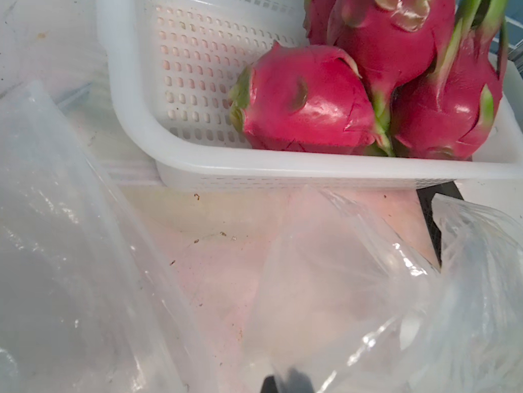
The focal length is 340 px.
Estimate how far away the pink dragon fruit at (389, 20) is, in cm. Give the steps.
Actual size ≈ 8.0 cm
Edge pixels: (336, 0), (446, 42)
Size in the image = sqrt((446 - 336)^2 + (42 - 0)^2) = 118 px
Depth = focal length * actual size / size in the image = 340 * 8.0 / 118 = 23.1 cm
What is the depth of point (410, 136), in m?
0.268
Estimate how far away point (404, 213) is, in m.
0.357
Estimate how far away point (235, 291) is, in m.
0.244
